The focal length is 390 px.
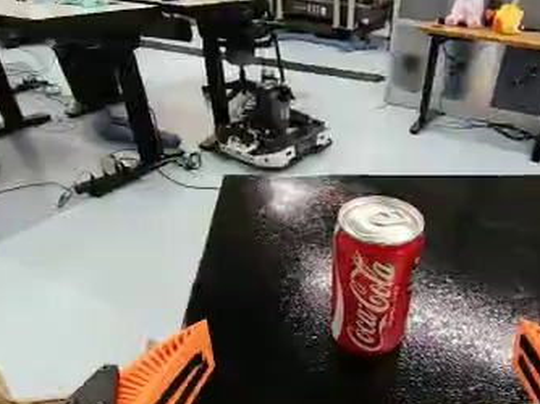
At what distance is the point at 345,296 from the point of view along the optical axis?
25.1 centimetres

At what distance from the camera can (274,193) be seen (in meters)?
0.473

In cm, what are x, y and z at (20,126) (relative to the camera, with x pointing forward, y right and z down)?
(289.2, -152.3, -44.7)

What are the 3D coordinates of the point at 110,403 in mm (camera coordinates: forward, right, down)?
(129, -49, 64)

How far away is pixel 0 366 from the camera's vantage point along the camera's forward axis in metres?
1.279

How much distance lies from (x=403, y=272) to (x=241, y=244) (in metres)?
0.196

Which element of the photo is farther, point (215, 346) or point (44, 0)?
point (44, 0)

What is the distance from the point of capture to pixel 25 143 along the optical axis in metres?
2.734

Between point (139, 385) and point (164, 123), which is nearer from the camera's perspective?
point (139, 385)

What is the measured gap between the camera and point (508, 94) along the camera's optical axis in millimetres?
2726

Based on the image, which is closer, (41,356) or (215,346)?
(215,346)

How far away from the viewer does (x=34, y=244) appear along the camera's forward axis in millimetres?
1799

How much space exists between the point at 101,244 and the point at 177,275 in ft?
1.309

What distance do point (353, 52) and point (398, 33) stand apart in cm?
196.5

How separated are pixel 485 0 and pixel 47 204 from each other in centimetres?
288.5

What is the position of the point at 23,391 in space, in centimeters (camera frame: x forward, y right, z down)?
(118.9, -67.5, 53.6)

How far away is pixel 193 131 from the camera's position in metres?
2.836

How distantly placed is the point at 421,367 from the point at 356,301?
7.5cm

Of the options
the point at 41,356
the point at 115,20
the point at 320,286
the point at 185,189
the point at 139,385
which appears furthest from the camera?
the point at 185,189

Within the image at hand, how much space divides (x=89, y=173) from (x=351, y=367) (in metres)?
2.295

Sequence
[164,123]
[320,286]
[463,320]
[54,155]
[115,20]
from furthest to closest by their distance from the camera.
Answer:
[164,123], [54,155], [115,20], [320,286], [463,320]

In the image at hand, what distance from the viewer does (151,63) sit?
440.9cm

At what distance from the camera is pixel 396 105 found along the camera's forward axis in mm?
3287
